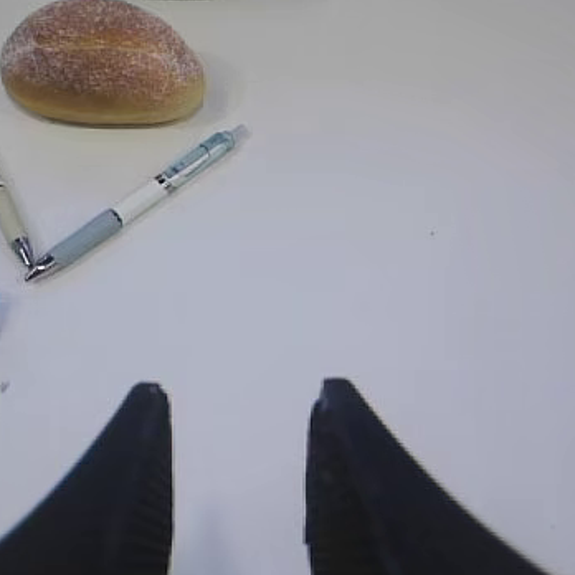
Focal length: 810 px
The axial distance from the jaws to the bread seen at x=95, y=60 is 32.4 cm.
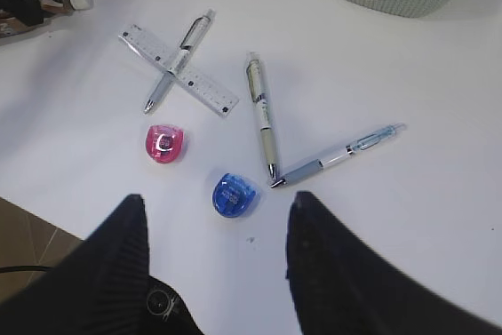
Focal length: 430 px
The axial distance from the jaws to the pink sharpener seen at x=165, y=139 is 31.2 cm.
